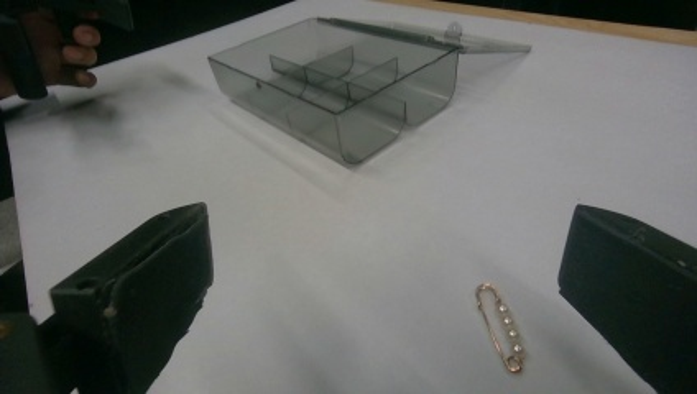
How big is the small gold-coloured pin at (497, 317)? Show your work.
Physical size ≈ 3.9 cm
Endpoints: (483, 285), (520, 371)
Size in the image = √((520 − 483)² + (371 − 285)²) = 94 px
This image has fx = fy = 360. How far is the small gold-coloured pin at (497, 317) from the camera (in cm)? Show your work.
Depth = focal length × physical size ÷ size in the image = 360 × 3.9 ÷ 94 = 14.9 cm
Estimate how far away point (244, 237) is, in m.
0.211
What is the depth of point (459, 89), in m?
0.310
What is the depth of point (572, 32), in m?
0.371
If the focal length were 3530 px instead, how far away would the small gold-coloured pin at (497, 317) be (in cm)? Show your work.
Depth = focal length × physical size ÷ size in the image = 3530 × 3.9 ÷ 94 = 146.5 cm
